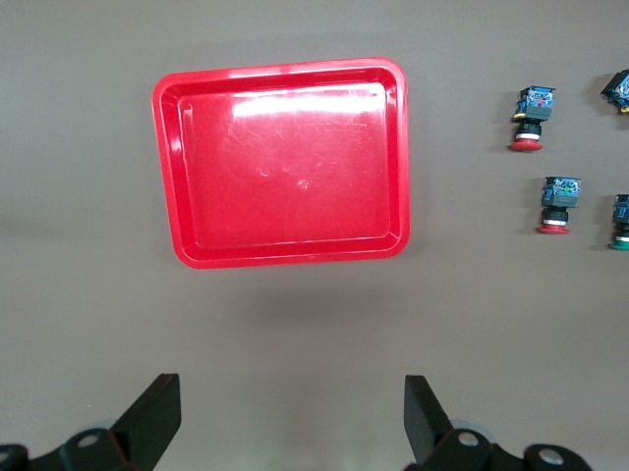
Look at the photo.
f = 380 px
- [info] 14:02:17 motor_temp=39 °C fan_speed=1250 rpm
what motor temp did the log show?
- 39 °C
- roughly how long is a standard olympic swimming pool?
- an olympic pool is 50 metres long.
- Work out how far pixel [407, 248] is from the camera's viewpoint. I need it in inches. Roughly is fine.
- From the lens, pixel [407, 248] is about 22 inches away.
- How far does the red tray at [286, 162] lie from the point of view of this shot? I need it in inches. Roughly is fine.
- The red tray at [286, 162] sits 21 inches from the camera.
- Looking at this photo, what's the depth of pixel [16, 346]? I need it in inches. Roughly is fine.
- In camera coordinates, pixel [16, 346] has a depth of 24 inches.
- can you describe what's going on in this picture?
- a shiny red plastic tray sits on a plain grey surface, with a few small dark blue and black objects with coloured ends off to the right. two black gripper fingers poke in from the bottom edge.
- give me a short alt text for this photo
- a gripper's view of a grey tabletop with a tray and some small objects on it.
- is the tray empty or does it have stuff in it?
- it's empty
